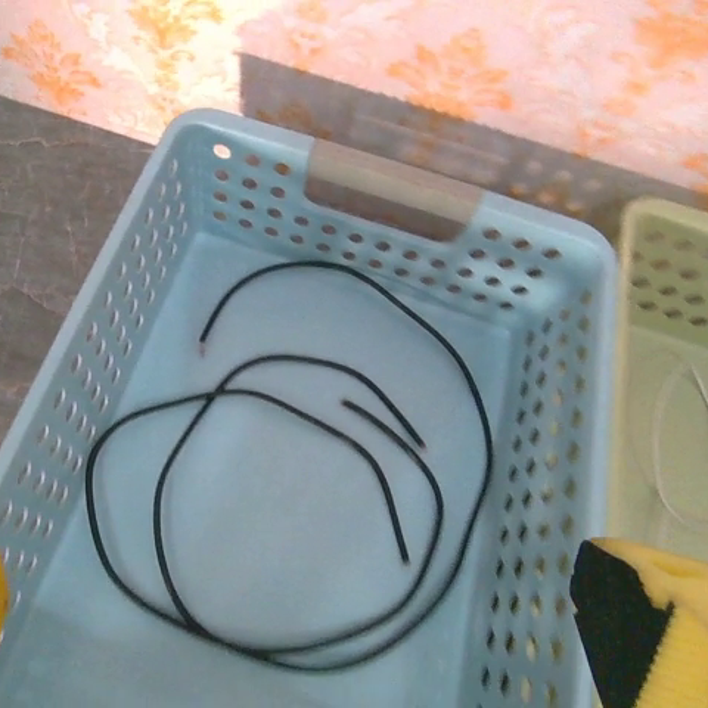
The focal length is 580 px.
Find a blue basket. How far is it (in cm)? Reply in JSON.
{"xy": [276, 559], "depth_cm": 26.9}
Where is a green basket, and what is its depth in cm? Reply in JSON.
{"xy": [689, 258], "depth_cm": 28.4}
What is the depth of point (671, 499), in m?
0.30
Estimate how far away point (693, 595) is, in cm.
7.0
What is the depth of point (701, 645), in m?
0.07
